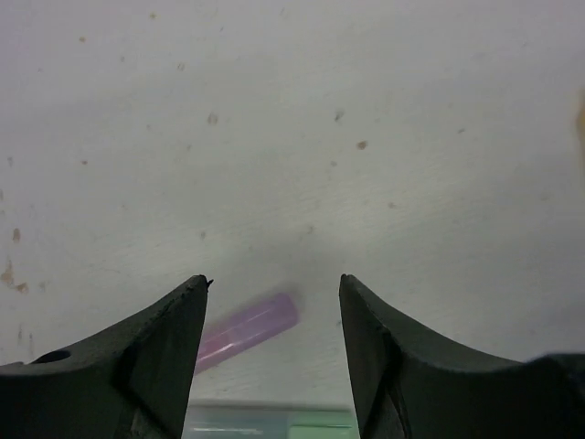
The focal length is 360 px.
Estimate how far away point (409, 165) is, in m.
0.25
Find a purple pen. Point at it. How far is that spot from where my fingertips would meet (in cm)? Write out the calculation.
Where the fingertips would meet: at (278, 281), depth ~ 14.8 cm
Purple pen: at (252, 325), depth ~ 24.6 cm
Ahead = object depth - fingertip depth = 24.6 - 14.8 = 9.8 cm
Right of the fingertips ~ -2.3 cm
Down from the fingertips ~ 4.6 cm
Distance = sqrt(ahead**2 + right**2 + down**2) = sqrt(9.8**2 + (-2.3)**2 + 4.6**2) = 11.1 cm
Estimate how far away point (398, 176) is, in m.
0.25
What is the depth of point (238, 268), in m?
0.25
